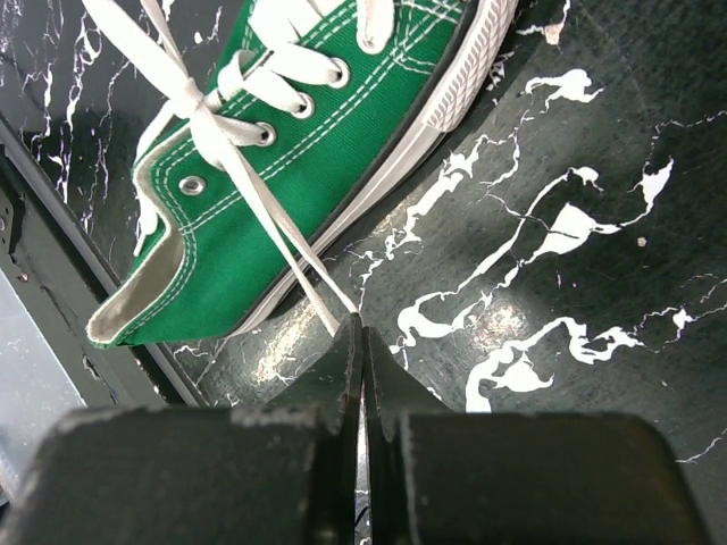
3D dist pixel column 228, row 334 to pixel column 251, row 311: 3 centimeters.
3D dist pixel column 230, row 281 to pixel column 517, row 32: 15 centimeters.
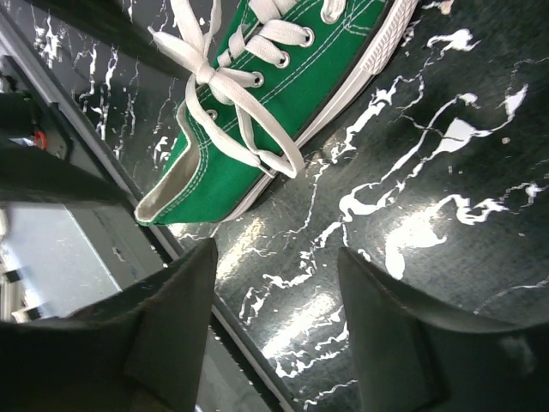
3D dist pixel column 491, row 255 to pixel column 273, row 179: 15 centimeters.
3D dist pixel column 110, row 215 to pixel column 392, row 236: 36 centimeters.
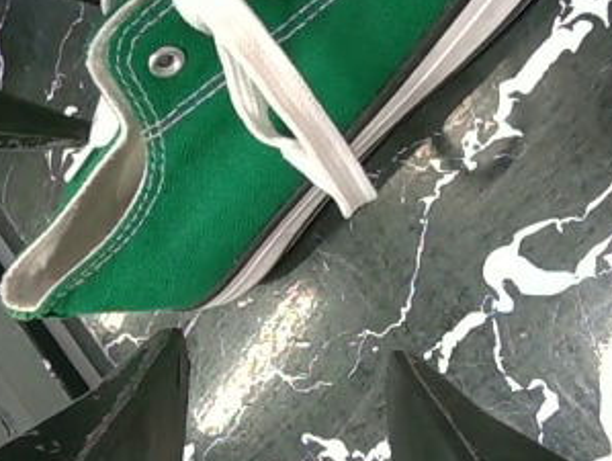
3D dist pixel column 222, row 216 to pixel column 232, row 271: 3 centimeters.
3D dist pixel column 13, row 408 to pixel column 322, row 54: 31 centimeters.
